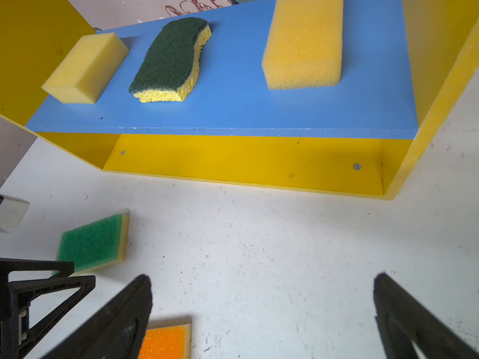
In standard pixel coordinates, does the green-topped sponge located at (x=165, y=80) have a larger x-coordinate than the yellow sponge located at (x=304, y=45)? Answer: no
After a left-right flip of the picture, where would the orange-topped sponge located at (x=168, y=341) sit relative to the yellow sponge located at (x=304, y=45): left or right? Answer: right
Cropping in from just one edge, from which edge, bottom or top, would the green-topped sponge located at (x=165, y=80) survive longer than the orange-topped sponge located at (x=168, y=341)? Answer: bottom
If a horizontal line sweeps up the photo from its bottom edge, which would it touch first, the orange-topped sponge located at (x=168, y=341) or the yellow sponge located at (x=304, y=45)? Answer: the orange-topped sponge
